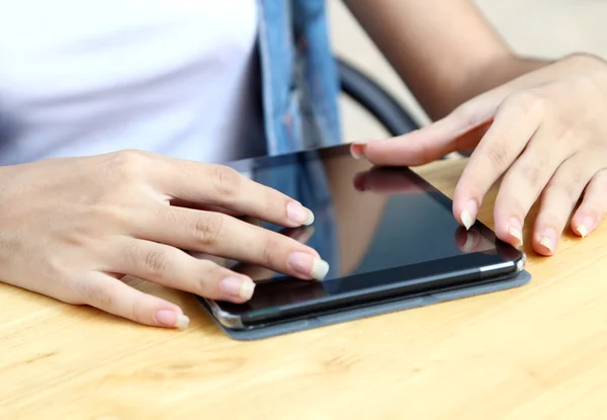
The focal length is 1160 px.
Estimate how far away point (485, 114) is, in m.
0.607
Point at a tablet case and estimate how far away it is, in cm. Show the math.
Pixel: (371, 310)
Edges: (229, 334), (529, 279)
Apparent span = sqrt((529 - 229)**2 + (334 - 279)**2) = 305 px
Physical span ~ 12.7 cm
Depth = focal length * physical span / apparent span = 1160 * 12.7 / 305 = 48.3 cm
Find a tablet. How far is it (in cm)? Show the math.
Pixel: (363, 239)
Edges: (233, 263), (521, 251)
Apparent span = sqrt((521 - 233)**2 + (263 - 251)**2) = 288 px
Physical span ~ 12.9 cm
Depth = focal length * physical span / apparent span = 1160 * 12.9 / 288 = 52.0 cm
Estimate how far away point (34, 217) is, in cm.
53.2
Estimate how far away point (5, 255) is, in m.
0.526
